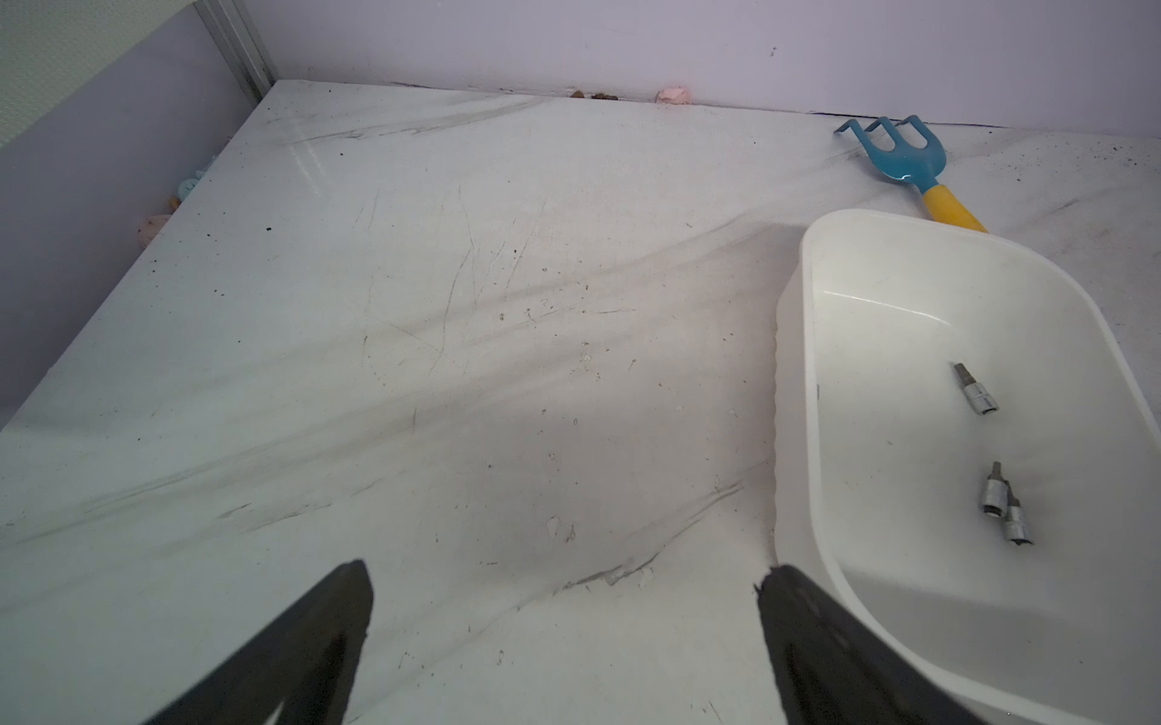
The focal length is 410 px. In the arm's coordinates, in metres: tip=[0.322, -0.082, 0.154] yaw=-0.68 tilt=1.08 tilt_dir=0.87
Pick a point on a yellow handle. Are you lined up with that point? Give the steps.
Yellow handle: at (945, 207)
Going straight down, the gripper lands at: (564, 627)
Offset right in the picture ≈ 0.317 m
Offset up in the picture ≈ 0.277 m
Picture right, in the arm's axes = (cos(yaw), sin(yaw)) = (cos(-0.68), sin(-0.68)) = (0.778, -0.629)
Picture up, in the arm's axes = (-sin(yaw), cos(yaw)) = (0.629, 0.778)
Move = offset right * picture right + offset up * picture up = 0.317 * (0.778, -0.629) + 0.277 * (0.629, 0.778) = (0.421, 0.016) m
Target = tip + move = (0.322, -0.082) + (0.421, 0.016) = (0.743, -0.066) m
Distance to move = sqrt(0.421^2 + 0.016^2) = 0.421 m
Lined up (within 0.02 m)? 0.421 >= 0.02, so no
